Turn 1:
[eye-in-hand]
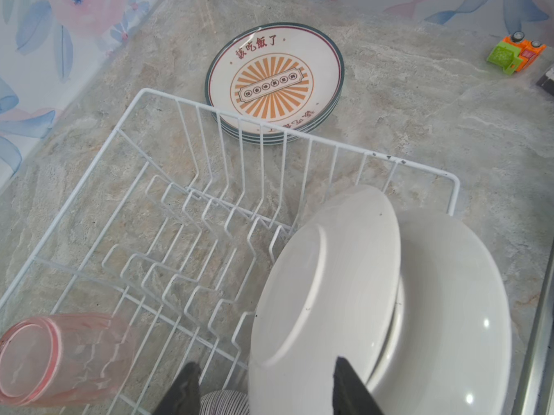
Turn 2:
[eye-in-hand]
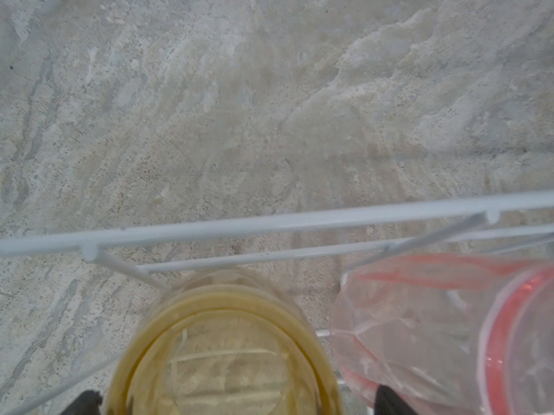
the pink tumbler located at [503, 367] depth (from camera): 3.5 in
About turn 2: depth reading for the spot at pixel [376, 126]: 8.9 in
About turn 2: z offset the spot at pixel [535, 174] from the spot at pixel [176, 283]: 2.4 in
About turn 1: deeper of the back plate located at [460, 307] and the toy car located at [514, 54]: the toy car
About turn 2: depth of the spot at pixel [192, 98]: 8.0 in
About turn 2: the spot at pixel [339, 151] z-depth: 8.5 in
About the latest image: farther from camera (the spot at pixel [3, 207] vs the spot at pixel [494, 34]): the spot at pixel [494, 34]
